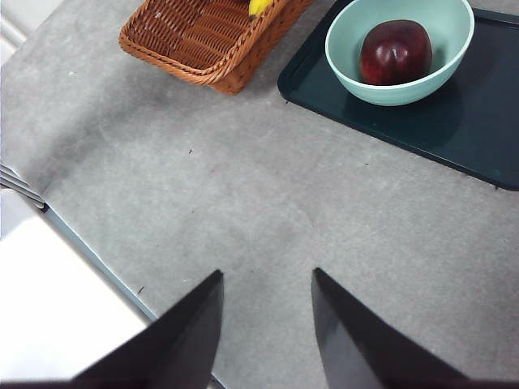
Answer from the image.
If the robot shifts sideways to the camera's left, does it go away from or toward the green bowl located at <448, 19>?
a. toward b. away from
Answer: b
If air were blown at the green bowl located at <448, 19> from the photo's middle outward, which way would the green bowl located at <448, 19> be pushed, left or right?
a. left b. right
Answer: b
